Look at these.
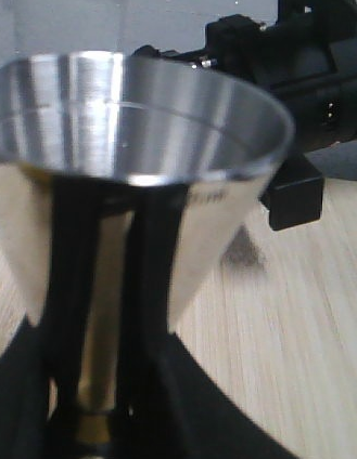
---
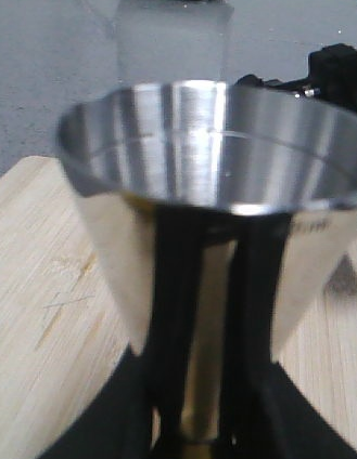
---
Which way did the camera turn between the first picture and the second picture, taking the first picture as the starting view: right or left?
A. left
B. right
A
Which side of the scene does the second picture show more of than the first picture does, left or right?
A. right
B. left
B
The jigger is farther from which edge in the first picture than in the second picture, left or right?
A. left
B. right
B
